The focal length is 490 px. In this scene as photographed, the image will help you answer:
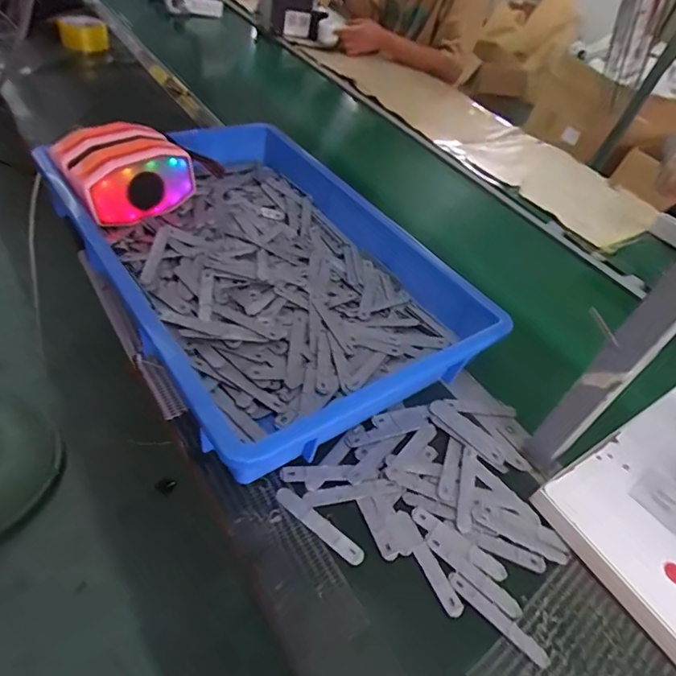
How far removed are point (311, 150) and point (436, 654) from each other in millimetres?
1804

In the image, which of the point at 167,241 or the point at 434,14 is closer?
the point at 167,241

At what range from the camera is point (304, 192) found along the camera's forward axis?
799 mm

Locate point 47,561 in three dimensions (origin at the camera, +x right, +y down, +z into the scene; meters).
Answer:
(-0.627, 0.483, 1.051)

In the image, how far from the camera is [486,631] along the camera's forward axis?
405 mm

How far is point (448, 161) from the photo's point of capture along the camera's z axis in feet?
3.81

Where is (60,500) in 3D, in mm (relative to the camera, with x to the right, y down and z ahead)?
(-663, 390, 1164)

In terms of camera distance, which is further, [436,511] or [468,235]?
[468,235]

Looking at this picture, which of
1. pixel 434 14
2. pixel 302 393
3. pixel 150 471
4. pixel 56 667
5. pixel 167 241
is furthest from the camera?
pixel 434 14

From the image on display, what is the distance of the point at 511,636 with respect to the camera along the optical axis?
15.93 inches

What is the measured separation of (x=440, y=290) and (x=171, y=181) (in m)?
0.39

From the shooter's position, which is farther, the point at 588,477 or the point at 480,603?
the point at 588,477

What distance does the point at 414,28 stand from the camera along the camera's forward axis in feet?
4.75

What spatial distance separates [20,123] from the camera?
111.7 centimetres

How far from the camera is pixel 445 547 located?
442 mm

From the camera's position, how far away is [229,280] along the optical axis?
60.5 centimetres

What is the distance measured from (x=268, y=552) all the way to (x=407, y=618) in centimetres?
12.7

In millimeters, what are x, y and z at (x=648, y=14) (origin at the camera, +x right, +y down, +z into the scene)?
(872, -910, 1367)

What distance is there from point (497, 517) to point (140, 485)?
1.00m

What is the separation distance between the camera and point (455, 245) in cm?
166.6

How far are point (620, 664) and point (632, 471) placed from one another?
18.4 centimetres

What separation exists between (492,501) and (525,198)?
27.51 inches

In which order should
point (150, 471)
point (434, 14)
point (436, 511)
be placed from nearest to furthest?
1. point (436, 511)
2. point (150, 471)
3. point (434, 14)
